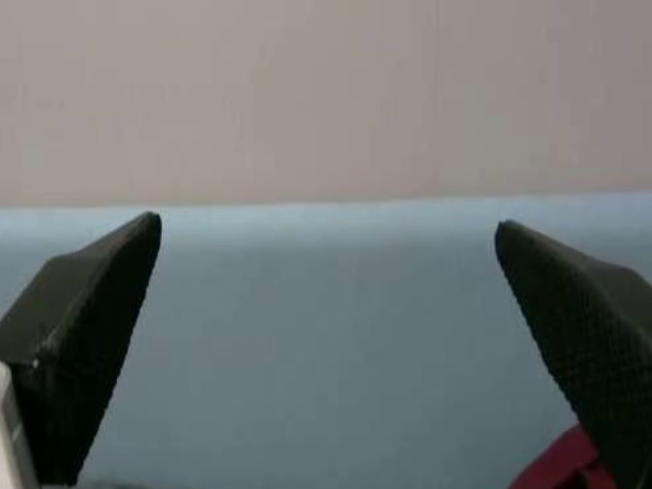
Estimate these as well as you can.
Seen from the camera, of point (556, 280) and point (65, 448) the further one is point (556, 280).
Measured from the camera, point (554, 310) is 103 millimeters away.
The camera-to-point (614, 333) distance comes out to 87 millimeters.
